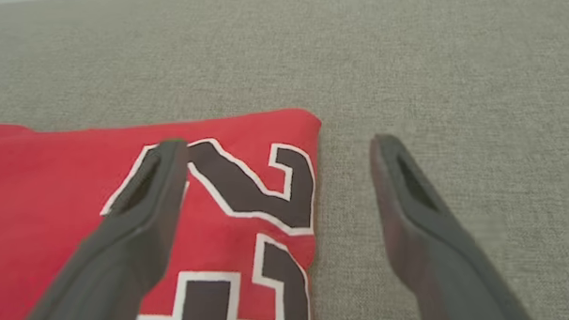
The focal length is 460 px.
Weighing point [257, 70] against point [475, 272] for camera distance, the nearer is point [475, 272].
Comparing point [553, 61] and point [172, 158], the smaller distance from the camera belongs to point [172, 158].
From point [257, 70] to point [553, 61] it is 164 millimetres.
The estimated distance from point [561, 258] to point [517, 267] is 17 millimetres.
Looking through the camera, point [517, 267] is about 166 millimetres away.
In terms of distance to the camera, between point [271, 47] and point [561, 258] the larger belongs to point [271, 47].
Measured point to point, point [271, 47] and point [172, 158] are 204 millimetres apart.
